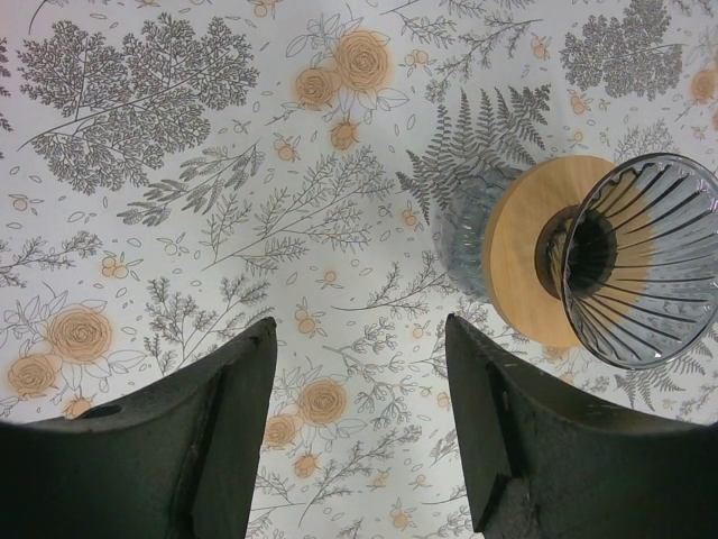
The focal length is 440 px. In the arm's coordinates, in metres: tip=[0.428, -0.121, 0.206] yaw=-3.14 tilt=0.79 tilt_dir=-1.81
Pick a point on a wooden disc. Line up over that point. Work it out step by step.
Wooden disc: at (557, 184)
Spot straight below the gripper: (302, 270)
Error right in the image ≈ 0.141 m
Error up in the image ≈ 0.058 m
Image right, in the arm's axes = (cos(yaw), sin(yaw)) = (cos(-3.14), sin(-3.14)) = (-1.000, -0.002)
Image up, in the arm's axes = (-sin(yaw), cos(yaw)) = (0.002, -1.000)
Move = error right * image right + error up * image up = 0.141 * (-1.000, -0.002) + 0.058 * (0.002, -1.000) = (-0.141, -0.058) m
Target = tip + move = (0.428, -0.121) + (-0.141, -0.058) = (0.287, -0.179) m
Length of the move = sqrt((-0.141)^2 + (-0.058)^2) = 0.152 m
Lined up already (within 0.02 m)? 0.152 >= 0.02, so no
